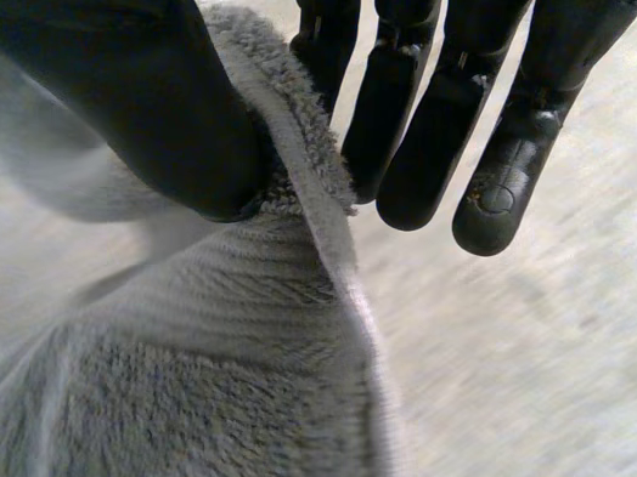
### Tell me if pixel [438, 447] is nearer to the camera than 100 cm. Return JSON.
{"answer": true}

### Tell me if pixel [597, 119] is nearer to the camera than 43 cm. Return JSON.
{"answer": false}

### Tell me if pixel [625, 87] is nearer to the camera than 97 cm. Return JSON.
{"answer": true}

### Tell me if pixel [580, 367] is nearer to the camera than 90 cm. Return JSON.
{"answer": true}

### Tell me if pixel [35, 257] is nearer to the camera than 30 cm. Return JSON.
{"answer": false}

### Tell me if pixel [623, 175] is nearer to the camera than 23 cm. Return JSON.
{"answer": false}

